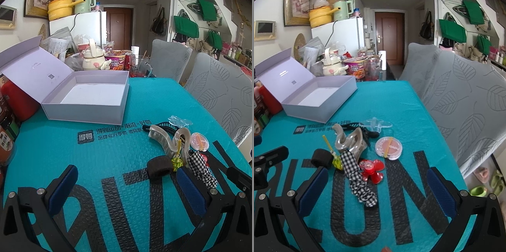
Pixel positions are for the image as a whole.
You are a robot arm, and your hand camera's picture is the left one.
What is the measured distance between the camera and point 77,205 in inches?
5.96

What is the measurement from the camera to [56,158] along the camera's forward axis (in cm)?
21.2

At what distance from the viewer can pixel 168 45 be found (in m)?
0.739

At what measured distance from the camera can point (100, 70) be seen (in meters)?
0.403

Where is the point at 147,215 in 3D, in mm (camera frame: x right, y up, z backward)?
(34, -140, -145)

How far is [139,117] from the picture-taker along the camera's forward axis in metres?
0.309

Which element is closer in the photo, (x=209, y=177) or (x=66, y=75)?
(x=209, y=177)

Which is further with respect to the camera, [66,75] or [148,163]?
[66,75]

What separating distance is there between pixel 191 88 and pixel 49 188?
2.068 ft

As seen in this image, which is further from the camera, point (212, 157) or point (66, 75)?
point (66, 75)

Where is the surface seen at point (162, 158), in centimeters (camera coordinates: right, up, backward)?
(5.9, -5.3, -18.0)

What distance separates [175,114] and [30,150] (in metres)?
0.403

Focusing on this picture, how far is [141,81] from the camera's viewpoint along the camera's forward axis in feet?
1.487

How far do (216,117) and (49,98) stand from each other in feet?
2.033

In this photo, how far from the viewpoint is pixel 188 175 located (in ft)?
0.276

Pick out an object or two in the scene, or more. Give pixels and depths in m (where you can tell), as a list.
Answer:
- white fridge (87, 25)
- red container (19, 100)
- instant noodle cup (115, 62): 0.502 m
- glass mug (140, 66)
- brown door (118, 25)
- cream kettle (93, 58): 0.389 m

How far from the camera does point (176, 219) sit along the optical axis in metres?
0.136

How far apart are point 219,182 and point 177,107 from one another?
0.249 metres
